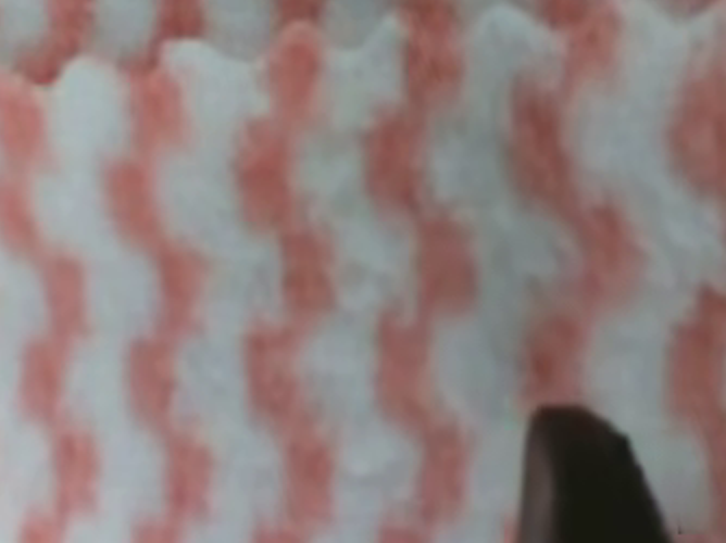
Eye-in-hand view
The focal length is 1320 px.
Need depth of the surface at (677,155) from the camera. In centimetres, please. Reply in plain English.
The camera is 13.3 cm from the surface at (677,155).

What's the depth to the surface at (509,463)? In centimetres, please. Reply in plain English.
Estimated at 14.0 cm.

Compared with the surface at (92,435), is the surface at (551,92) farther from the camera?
nope

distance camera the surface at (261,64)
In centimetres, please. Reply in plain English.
14.7 cm.

